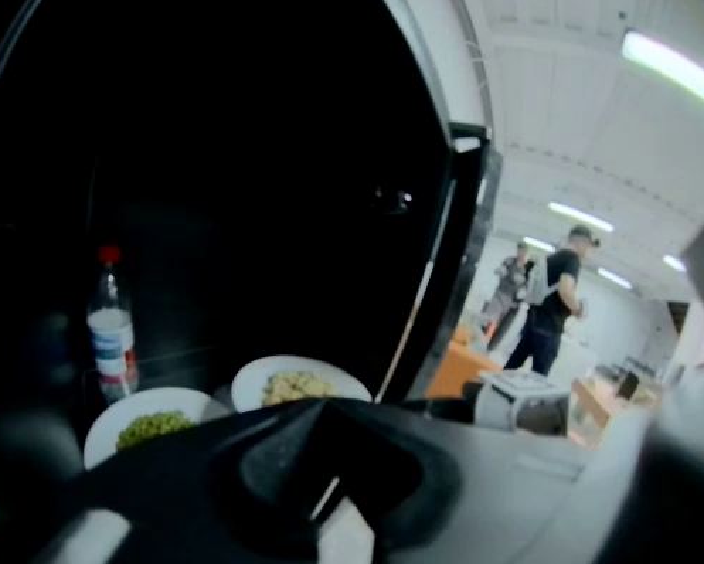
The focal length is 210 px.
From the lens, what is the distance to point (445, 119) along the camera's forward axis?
169mm

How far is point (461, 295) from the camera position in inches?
9.69

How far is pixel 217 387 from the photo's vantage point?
1.238 ft

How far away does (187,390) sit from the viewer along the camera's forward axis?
0.615 ft

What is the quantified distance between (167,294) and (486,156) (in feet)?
1.560

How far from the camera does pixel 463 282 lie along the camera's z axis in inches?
9.52

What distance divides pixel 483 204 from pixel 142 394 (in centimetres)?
43.5

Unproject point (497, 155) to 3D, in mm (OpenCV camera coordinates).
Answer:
(177, -151, 215)

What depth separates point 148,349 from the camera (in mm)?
243

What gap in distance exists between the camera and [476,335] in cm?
193.6

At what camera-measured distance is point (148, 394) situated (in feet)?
0.496

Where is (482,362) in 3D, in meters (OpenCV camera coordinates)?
(0.684, 0.403, 0.996)

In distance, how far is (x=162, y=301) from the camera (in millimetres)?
257

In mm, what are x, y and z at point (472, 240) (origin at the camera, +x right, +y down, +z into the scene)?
(136, -48, 228)

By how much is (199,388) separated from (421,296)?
0.449 metres
